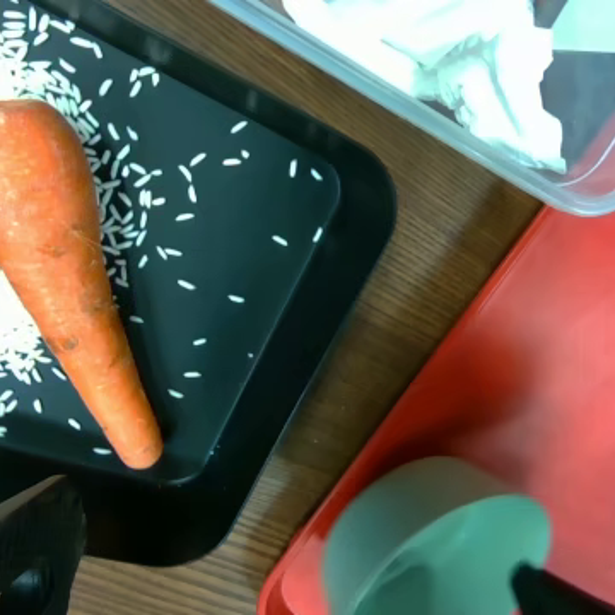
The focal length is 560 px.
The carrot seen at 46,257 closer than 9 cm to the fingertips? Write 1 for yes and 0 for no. 0
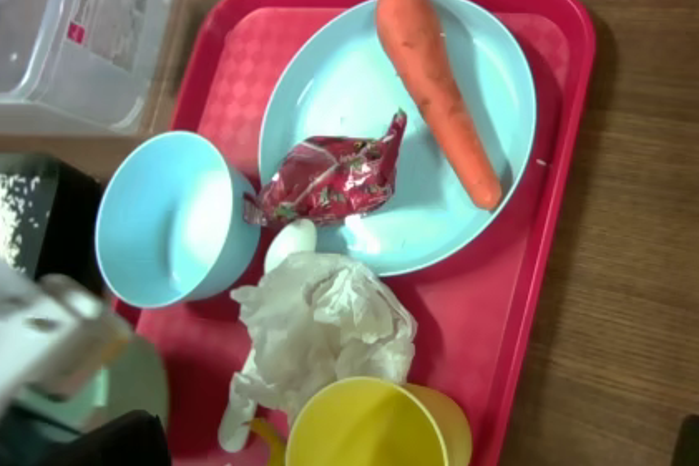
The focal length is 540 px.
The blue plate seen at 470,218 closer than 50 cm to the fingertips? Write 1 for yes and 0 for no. 1
